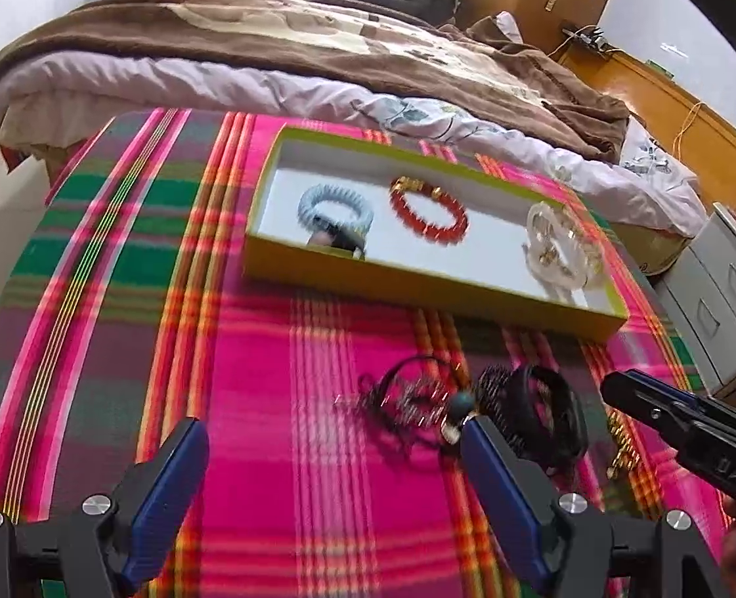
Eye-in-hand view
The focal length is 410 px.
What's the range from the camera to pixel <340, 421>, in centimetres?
Around 18.4 cm.
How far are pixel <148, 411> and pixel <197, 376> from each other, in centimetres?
About 3.0 cm.
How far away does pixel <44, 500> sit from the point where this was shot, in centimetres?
I'd estimate 11.0 cm.
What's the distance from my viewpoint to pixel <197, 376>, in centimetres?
About 17.6 cm from the camera.
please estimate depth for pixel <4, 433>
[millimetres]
It's 119 mm away.
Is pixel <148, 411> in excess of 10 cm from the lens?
yes
